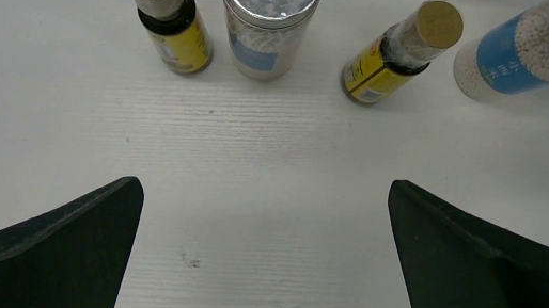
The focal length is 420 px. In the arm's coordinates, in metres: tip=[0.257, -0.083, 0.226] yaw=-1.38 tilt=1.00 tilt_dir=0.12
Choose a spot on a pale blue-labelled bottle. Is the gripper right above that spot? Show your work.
Pale blue-labelled bottle: at (526, 46)
Where the gripper would land: (247, 186)
Offset right in the picture: about 0.187 m
Offset up in the picture: about 0.097 m
Picture right, in the arm's axes = (cos(yaw), sin(yaw)) = (cos(-1.38), sin(-1.38)) = (0.190, -0.982)
Picture up, in the arm's axes = (-sin(yaw), cos(yaw)) = (0.982, 0.190)
Move = offset right * picture right + offset up * picture up = 0.187 * (0.190, -0.982) + 0.097 * (0.982, 0.190) = (0.131, -0.165) m
Target = tip + move = (0.257, -0.083) + (0.131, -0.165) = (0.388, -0.248) m
Length of the move = sqrt(0.131^2 + (-0.165)^2) = 0.211 m
Lined up (within 0.02 m)? 0.211 >= 0.02, so no
